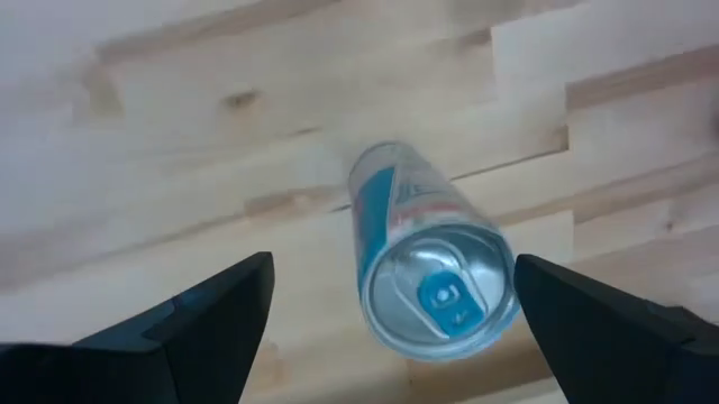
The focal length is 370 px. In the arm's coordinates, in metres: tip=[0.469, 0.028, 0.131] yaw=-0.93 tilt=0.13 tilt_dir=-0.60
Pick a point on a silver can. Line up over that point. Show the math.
Silver can: pixel (435, 258)
Where the gripper would land: (396, 267)
Offset right in the image ≈ 0.012 m
Offset up in the image ≈ 0.002 m
Image right, in the arm's axes = (cos(yaw), sin(yaw)) = (cos(-0.93), sin(-0.93)) = (0.598, -0.802)
Image up, in the arm's axes = (-sin(yaw), cos(yaw)) = (0.802, 0.598)
Move = offset right · image right + offset up · image up = 0.012 · (0.598, -0.802) + 0.002 · (0.802, 0.598) = (0.009, -0.008) m
Goal = tip + move = (0.469, 0.028) + (0.009, -0.008) = (0.478, 0.020) m
Length of the move = √(0.009² + (-0.008)²) = 0.012 m
Lined up before moving (within 0.02 m)? 0.012 < 0.02, so yes
